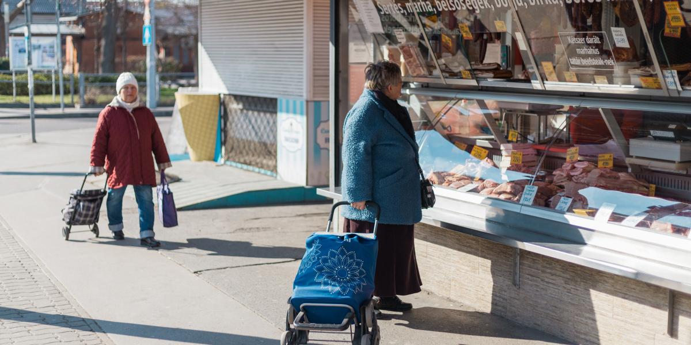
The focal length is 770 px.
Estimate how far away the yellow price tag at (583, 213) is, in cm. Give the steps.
Edge pixels: (572, 211), (595, 213)
Physical span ≈ 15.3 cm
Span in the image = √((595 - 572)² + (213 - 211)²) = 23 px
Depth = focal length · physical span / span in the image = 770 · 15.3 / 23 = 512.2 cm
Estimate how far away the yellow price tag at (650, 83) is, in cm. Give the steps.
Edge pixels: (640, 82), (660, 83)
Physical span ≈ 13.2 cm
Span in the image = √((660 - 640)² + (83 - 82)²) = 20 px
Depth = focal length · physical span / span in the image = 770 · 13.2 / 20 = 508.2 cm
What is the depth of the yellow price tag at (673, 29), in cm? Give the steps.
Edge pixels: (668, 18), (665, 36)
Physical span ≈ 10.9 cm
Span in the image = √((668 - 665)² + (36 - 18)²) = 18 px
Depth = focal length · physical span / span in the image = 770 · 10.9 / 18 = 466.3 cm
